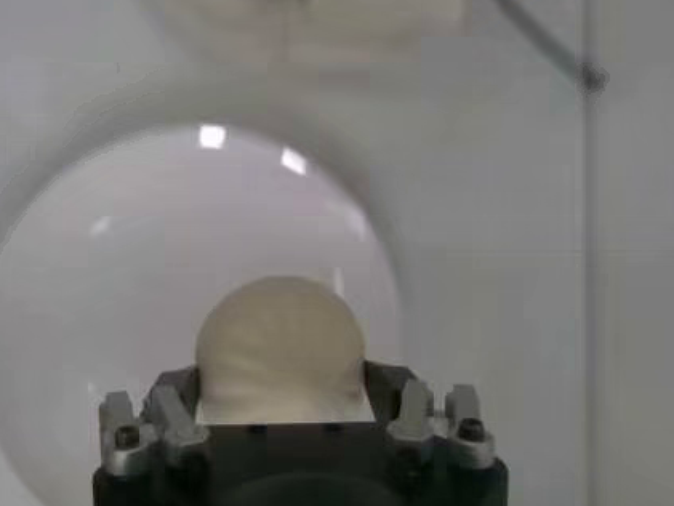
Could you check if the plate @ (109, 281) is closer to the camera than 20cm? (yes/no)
No

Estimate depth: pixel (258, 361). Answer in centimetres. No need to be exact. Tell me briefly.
From the viewpoint of this photo, pixel (258, 361) is 22cm away.

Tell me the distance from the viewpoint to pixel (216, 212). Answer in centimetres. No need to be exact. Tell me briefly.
The depth of pixel (216, 212) is 41cm.

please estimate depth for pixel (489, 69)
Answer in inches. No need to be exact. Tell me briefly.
The depth of pixel (489, 69) is 20in.

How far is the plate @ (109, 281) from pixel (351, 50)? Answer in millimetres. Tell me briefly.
distance from the plate @ (109, 281) to pixel (351, 50) is roughly 236mm

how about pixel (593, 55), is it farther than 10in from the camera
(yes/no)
Yes

